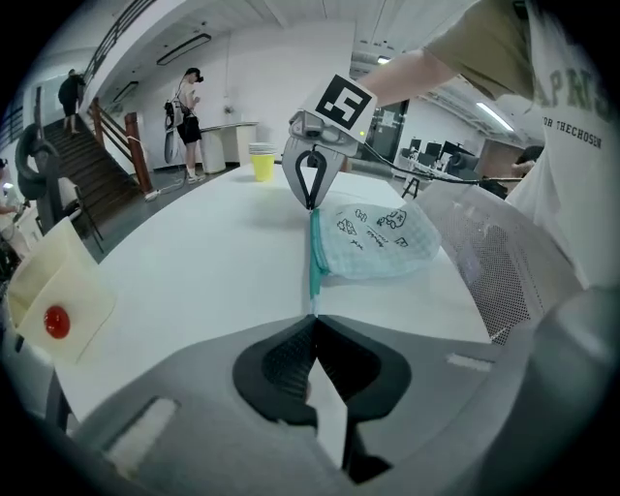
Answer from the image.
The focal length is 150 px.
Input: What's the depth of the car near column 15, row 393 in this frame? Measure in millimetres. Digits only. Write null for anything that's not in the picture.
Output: null
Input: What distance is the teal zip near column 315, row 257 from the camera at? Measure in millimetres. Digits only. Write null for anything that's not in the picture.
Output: 168
